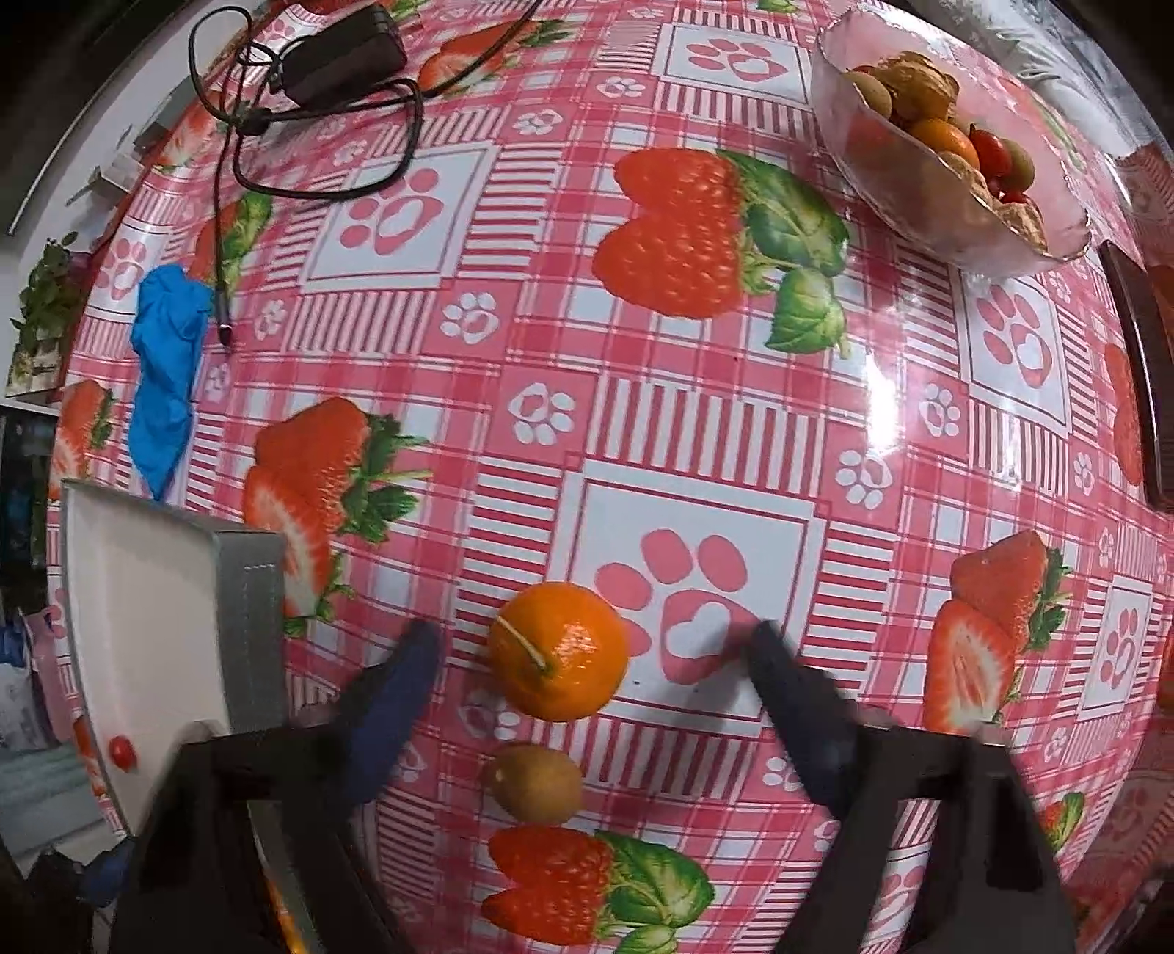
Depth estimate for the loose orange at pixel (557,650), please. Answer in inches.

3.7in

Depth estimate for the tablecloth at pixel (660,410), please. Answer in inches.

4.9in

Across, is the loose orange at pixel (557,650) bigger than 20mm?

Yes

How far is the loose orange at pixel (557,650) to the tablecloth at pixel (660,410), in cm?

7.0cm

